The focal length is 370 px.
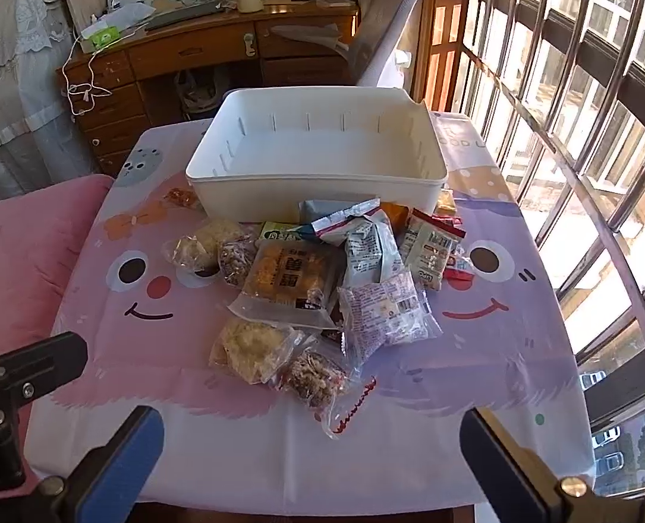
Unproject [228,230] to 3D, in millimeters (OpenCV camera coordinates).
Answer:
(-113, -39, 429)

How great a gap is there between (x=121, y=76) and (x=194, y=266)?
1.197m

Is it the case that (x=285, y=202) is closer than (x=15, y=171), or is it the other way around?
(x=285, y=202)

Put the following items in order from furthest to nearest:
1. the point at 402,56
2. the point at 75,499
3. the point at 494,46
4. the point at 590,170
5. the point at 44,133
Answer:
1. the point at 44,133
2. the point at 402,56
3. the point at 494,46
4. the point at 590,170
5. the point at 75,499

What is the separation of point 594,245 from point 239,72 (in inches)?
62.83

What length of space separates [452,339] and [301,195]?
0.235 metres

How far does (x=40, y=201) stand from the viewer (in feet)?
2.500

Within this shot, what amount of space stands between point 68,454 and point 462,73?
3.826 ft

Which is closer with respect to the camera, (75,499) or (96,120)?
(75,499)

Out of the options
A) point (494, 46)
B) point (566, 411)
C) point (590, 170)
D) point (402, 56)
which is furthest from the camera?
point (402, 56)

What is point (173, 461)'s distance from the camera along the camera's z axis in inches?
11.46

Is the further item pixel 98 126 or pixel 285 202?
pixel 98 126

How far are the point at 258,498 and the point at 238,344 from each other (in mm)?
148

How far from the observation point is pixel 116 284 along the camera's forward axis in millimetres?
427

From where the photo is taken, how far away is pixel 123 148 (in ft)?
4.566

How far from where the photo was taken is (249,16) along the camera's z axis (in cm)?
101.0

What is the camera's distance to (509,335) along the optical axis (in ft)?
1.190

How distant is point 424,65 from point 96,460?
111.2cm

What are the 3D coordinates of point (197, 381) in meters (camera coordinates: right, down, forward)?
(-0.130, 0.122, 0.344)

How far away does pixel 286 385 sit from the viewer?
32.1cm

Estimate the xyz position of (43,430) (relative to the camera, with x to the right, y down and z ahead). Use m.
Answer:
(-0.333, 0.189, 0.302)

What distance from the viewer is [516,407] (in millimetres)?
312

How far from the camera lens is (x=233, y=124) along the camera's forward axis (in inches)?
22.28
